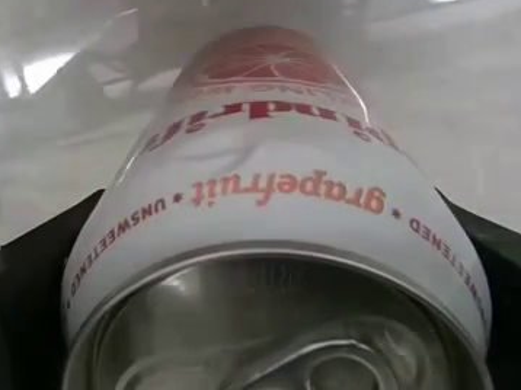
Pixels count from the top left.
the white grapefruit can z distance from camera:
66 millimeters
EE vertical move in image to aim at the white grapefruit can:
Up
